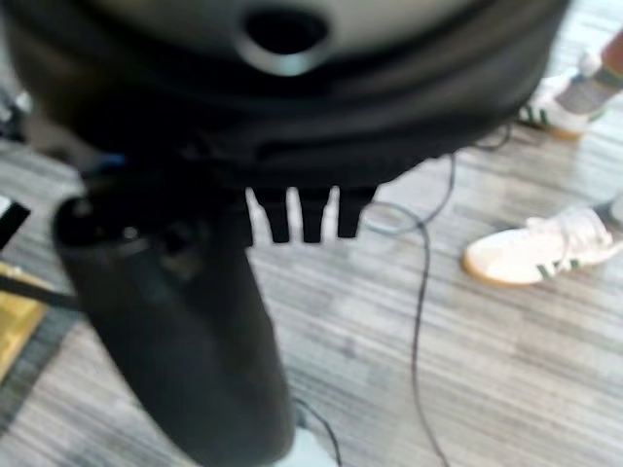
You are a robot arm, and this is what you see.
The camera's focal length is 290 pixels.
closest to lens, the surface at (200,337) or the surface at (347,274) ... The surface at (200,337).
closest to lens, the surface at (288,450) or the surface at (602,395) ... The surface at (288,450).
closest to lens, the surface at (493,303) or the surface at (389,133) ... The surface at (389,133).
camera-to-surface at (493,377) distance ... 0.503 m.
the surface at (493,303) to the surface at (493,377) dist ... 0.130 m.
